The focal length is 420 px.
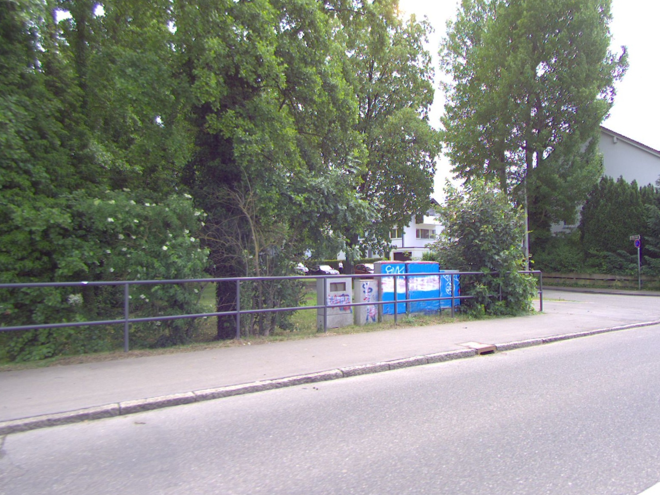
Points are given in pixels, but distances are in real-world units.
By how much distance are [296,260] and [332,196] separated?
1.67 metres

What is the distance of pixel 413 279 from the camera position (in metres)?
10.8

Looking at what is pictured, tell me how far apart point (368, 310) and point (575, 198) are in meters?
24.8

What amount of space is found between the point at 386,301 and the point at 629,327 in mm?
5330

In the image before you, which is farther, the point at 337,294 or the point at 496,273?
the point at 496,273

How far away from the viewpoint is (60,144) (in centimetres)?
737

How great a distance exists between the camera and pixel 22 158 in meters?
6.77

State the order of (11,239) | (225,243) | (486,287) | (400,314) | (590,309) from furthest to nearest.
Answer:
(590,309)
(486,287)
(400,314)
(225,243)
(11,239)

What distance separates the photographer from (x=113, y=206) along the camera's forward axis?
687 centimetres

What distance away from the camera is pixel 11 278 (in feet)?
21.9

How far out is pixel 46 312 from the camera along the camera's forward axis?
7654 mm

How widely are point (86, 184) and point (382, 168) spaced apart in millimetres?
25425

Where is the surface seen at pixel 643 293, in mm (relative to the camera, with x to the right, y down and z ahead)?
(13765, 1942, 18910)

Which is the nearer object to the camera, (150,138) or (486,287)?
(150,138)

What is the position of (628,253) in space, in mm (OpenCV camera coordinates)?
(16755, 342, 24188)

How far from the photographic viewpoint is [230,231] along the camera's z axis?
9.01 metres

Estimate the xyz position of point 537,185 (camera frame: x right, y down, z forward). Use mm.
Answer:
(13095, -3769, 27026)

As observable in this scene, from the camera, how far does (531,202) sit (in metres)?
28.1

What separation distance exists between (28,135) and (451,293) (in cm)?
957

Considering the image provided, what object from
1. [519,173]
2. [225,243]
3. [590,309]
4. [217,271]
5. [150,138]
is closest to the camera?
[150,138]

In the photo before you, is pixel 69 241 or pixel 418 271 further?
pixel 418 271

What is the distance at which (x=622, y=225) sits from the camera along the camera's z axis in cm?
2414

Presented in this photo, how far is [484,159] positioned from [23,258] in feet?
124
